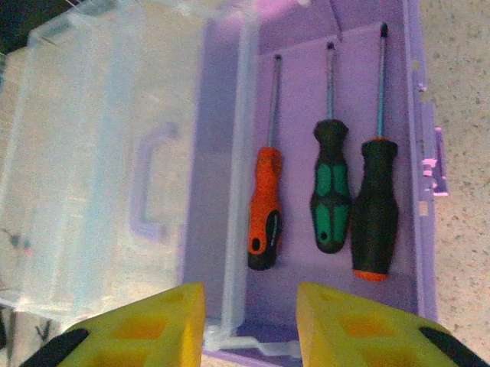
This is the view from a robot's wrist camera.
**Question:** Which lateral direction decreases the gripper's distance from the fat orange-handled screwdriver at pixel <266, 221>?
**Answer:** right

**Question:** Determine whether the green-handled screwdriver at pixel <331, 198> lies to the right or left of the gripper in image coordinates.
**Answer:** right

